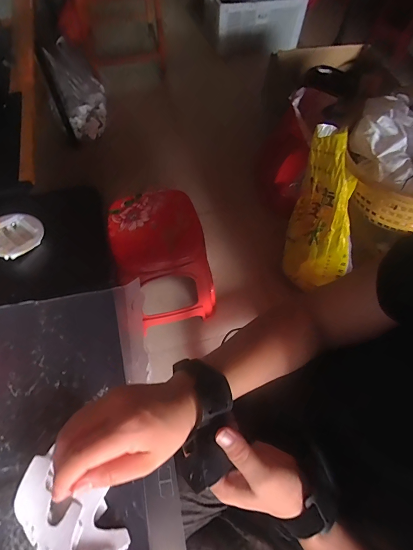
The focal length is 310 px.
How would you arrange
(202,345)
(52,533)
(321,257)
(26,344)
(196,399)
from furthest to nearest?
(202,345) → (321,257) → (26,344) → (52,533) → (196,399)

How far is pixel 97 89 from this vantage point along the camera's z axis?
5.720ft

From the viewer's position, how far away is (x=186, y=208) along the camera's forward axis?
968mm

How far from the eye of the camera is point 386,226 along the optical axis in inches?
40.97

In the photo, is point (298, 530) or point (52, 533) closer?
point (298, 530)

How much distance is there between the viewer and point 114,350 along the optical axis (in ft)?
1.414

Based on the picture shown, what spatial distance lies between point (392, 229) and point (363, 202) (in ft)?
0.432

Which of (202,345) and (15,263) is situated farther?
(202,345)

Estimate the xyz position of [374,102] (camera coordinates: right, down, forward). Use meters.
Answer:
(0.517, -0.530, 0.959)

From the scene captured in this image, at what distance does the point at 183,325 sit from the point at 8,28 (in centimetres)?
99.4

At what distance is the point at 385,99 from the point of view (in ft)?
3.086

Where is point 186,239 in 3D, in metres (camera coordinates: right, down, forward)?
(-0.063, -0.109, 0.968)

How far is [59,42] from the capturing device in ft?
5.076

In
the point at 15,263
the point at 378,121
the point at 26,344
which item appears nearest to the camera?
the point at 26,344

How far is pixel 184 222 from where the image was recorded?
3.161 feet

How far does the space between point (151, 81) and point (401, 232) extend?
169.9 centimetres

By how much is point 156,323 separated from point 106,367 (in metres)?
0.714

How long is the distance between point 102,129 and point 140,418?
1.861 meters

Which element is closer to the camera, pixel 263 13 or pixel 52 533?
pixel 52 533

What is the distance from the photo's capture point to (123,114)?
216.6 centimetres

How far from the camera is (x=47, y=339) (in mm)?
436

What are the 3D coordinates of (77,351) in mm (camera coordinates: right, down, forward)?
(-178, 105, 429)

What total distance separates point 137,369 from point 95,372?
0.183 feet
